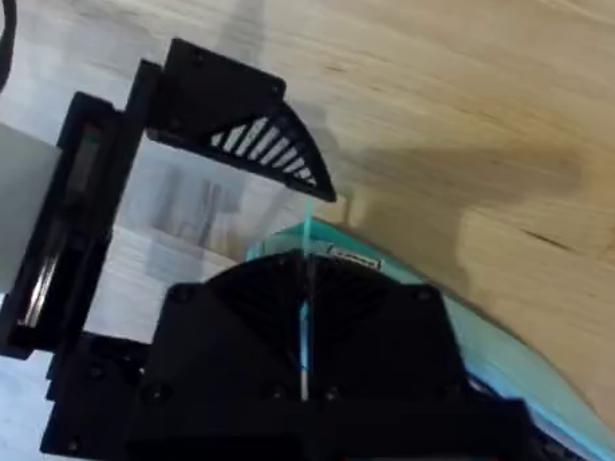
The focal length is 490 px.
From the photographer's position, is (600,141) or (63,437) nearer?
(63,437)

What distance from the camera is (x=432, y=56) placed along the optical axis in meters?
0.32

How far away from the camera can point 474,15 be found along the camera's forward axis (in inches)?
12.36

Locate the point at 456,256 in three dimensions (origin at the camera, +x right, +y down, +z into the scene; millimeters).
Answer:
(97, 17, 321)

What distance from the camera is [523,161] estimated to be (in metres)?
0.31

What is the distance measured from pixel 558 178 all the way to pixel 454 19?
0.12 m

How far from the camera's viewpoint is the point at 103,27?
1.126 feet

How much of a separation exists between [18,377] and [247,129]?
28.2 cm

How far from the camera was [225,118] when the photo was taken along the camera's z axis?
20.2cm

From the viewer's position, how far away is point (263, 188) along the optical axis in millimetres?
334

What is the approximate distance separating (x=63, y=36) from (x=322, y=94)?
193 mm

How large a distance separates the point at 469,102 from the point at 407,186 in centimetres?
6.7

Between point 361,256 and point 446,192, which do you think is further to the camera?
point 446,192

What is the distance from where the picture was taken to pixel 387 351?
0.13 metres

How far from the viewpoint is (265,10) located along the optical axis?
1.079 ft

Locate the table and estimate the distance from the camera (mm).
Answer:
(508,106), 314 mm

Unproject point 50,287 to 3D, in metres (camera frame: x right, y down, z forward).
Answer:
(-0.095, 0.021, 0.180)

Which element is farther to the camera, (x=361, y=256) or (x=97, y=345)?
(x=361, y=256)
